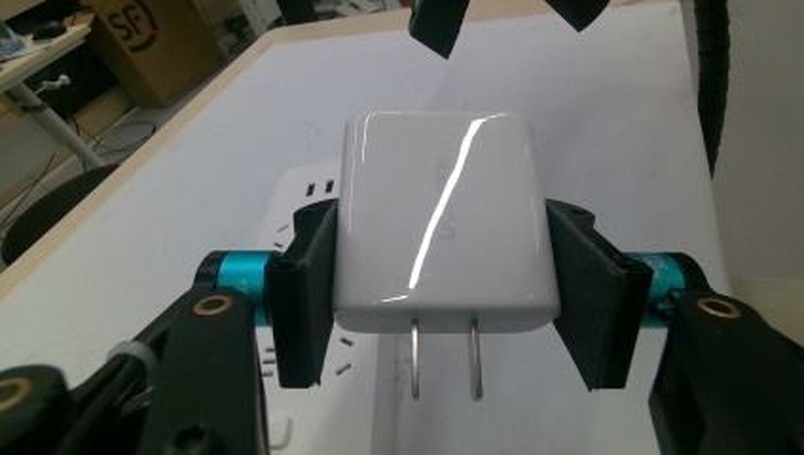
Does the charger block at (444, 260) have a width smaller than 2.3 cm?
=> No
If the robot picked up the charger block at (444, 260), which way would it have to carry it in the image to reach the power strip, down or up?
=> Down
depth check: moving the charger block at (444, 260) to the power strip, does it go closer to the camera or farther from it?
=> Farther
